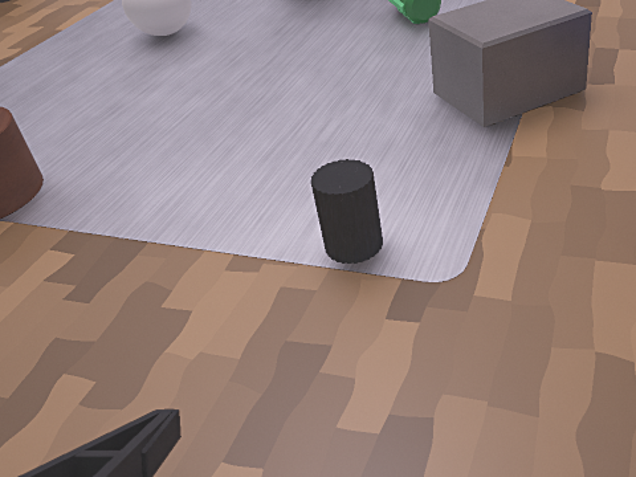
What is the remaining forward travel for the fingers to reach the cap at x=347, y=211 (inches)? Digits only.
3.2
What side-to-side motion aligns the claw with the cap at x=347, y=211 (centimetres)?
left by 2.0
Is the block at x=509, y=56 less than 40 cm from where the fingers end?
yes
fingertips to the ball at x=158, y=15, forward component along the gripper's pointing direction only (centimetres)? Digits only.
27.8
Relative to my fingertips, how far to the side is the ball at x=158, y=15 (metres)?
left by 0.147
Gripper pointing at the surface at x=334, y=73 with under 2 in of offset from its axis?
no
